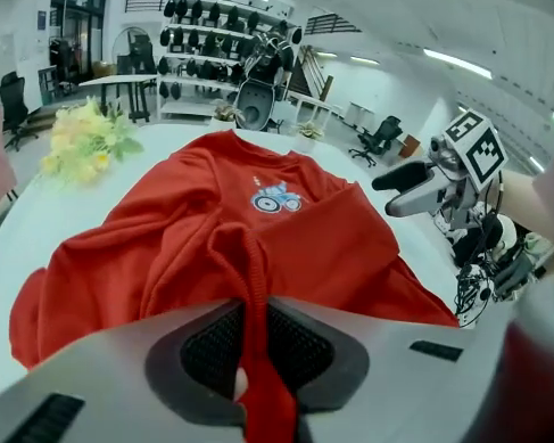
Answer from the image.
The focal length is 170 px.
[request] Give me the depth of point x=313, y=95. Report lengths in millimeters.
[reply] 5369
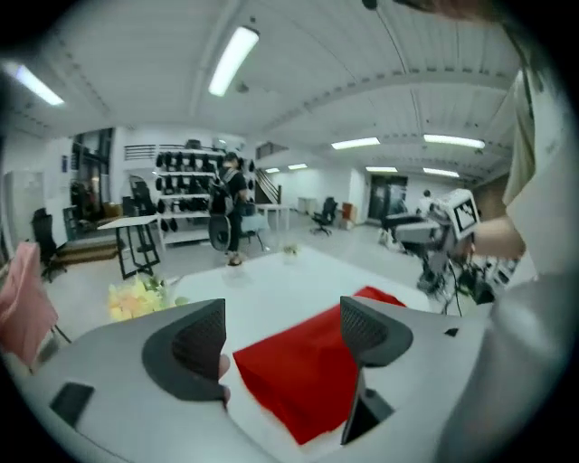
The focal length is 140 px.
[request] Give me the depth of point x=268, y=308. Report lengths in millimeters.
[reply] 312
